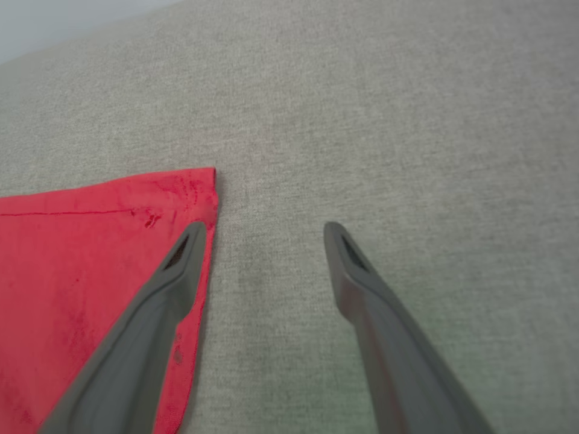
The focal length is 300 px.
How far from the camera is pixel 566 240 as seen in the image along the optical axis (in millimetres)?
123

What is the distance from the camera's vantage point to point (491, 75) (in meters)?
0.161

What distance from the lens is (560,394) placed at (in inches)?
4.13

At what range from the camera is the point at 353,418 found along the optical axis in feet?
0.361

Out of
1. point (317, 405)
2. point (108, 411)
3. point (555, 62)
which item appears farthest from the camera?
point (555, 62)

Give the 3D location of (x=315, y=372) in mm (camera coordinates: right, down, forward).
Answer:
(10, 61, 117)

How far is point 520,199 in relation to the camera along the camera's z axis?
132 millimetres

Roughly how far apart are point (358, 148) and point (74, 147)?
0.188 m

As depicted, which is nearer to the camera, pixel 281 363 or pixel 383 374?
pixel 383 374

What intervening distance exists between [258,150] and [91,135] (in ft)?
0.414

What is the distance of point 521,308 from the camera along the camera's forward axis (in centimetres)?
11.6

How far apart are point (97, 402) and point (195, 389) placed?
79mm

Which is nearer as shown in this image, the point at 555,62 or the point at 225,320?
the point at 225,320

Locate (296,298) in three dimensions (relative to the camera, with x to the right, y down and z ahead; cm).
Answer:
(0.3, 3.5, 12.7)

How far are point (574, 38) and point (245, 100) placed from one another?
0.609 feet

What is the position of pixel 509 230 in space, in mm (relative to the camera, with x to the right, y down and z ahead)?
(90, 6, 127)

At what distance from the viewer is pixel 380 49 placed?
0.181 metres

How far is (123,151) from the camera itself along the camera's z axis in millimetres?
178

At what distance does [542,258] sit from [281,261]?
0.340 ft

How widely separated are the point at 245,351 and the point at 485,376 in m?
0.089

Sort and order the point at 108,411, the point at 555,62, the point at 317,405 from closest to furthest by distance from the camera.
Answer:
the point at 108,411 → the point at 317,405 → the point at 555,62

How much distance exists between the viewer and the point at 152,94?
19.8cm
